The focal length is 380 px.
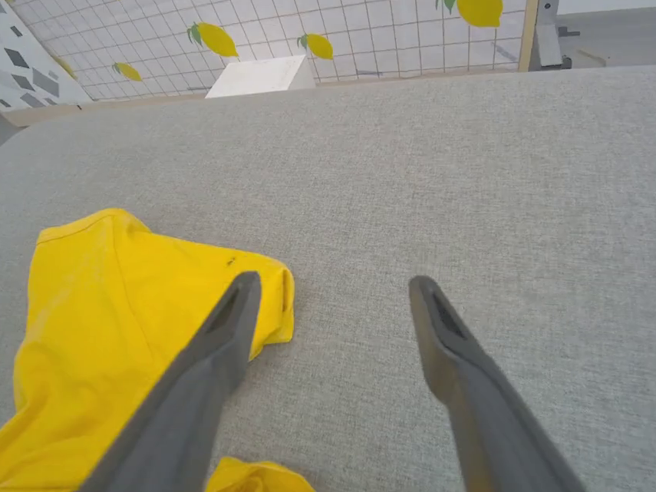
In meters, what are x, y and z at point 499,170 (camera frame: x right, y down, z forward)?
(0.115, -0.050, 0.254)

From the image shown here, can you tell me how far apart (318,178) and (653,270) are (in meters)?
0.210

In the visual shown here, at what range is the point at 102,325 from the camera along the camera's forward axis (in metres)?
0.212

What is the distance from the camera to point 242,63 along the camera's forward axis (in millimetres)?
937

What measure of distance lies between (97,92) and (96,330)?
4.105 ft

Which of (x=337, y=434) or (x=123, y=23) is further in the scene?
(x=123, y=23)

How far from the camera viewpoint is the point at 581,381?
0.170 m

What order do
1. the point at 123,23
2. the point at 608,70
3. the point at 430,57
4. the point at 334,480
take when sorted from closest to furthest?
the point at 334,480 → the point at 608,70 → the point at 430,57 → the point at 123,23

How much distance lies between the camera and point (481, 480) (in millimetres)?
66

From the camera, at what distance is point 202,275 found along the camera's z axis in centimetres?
23.1

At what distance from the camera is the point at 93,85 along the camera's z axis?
3.769 feet

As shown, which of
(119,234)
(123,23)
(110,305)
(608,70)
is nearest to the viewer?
(110,305)

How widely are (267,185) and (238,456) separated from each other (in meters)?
0.191

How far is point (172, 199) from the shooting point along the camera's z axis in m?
0.323

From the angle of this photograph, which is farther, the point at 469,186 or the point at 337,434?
the point at 469,186

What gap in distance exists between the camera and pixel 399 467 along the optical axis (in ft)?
0.563

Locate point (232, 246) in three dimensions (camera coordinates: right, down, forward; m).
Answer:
(-0.068, 0.000, 0.271)

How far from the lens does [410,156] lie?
283 millimetres

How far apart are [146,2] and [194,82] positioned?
21.4cm

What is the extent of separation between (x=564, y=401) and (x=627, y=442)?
0.087ft

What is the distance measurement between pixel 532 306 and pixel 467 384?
0.141 meters

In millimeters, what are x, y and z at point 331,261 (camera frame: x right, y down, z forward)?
(3, 10, 242)

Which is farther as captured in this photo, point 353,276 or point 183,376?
point 353,276
